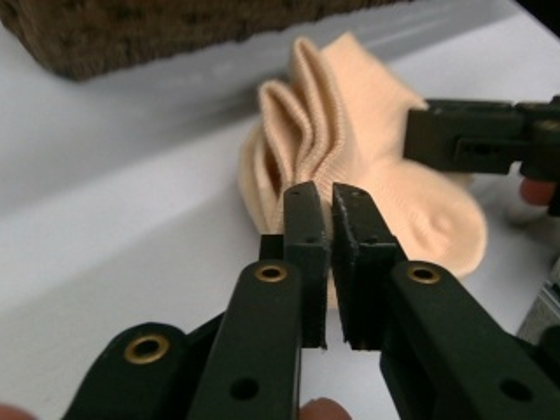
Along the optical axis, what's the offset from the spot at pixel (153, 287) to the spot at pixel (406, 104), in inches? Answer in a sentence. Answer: The spot at pixel (406, 104) is farther by 1.1 inches.
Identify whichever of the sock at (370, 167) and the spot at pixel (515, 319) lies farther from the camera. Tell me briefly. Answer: The spot at pixel (515, 319), I'd say.
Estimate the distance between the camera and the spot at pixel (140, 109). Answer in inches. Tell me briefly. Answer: 5.7 inches.
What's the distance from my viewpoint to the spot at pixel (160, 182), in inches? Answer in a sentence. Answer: It's 5.2 inches away.
